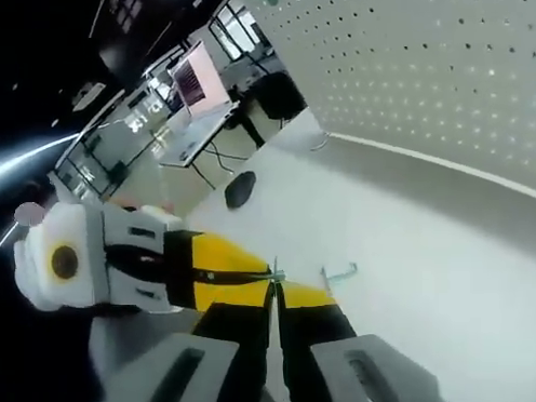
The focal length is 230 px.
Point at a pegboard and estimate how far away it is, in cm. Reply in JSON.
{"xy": [433, 32], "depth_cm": 15.4}
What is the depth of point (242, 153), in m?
2.842
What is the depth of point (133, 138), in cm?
504.9
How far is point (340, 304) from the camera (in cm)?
22.4
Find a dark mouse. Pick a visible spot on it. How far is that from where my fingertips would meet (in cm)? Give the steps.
Where the fingertips would meet: pixel (290, 266), depth ≈ 12.8 cm
Dark mouse: pixel (237, 193), depth ≈ 49.0 cm
Forward = object depth - fingertip depth = 49.0 - 12.8 = 36.2 cm
Right of the fingertips ≈ -8.5 cm
Down from the fingertips ≈ -1.1 cm
Total distance = sqrt(forward^2 + right^2 + down^2) = sqrt(36.2^2 + (-8.5)^2 + (-1.1)^2) = 37.2 cm
